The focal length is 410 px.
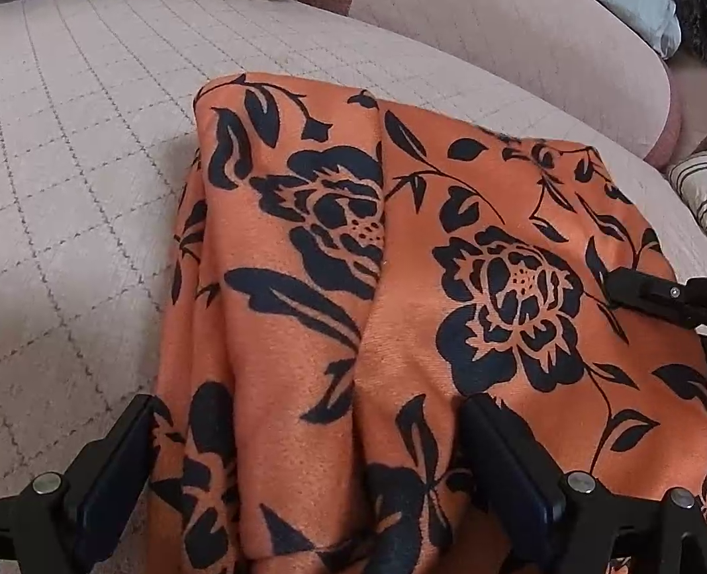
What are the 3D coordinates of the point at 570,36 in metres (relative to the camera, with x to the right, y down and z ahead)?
(0.359, -0.393, 0.496)

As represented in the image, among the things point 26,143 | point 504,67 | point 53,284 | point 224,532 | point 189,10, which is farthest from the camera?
point 504,67

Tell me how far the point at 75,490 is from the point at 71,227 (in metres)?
0.112

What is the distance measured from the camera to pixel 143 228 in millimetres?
145

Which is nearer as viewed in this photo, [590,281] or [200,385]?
[200,385]

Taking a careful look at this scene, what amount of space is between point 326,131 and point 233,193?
0.160ft

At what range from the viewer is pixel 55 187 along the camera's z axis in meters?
0.140

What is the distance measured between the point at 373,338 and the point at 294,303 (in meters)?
0.022

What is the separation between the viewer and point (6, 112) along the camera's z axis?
0.153m

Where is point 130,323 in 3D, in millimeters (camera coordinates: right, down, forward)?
(-73, 12, 121)

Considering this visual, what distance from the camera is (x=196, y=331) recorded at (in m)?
0.093

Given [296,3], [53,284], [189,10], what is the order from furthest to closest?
[296,3] → [189,10] → [53,284]

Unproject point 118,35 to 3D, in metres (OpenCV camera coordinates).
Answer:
(-0.175, -0.197, 0.233)

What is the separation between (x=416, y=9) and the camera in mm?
465

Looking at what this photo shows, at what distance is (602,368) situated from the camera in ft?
0.433

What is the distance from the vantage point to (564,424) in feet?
0.362

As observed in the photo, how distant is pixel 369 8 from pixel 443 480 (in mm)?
562

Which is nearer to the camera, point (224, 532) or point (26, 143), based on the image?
point (224, 532)

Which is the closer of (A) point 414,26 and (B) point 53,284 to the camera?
(B) point 53,284

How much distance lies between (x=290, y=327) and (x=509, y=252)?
9.0 cm

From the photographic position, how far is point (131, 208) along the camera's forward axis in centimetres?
14.8

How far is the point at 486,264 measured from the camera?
13.1cm
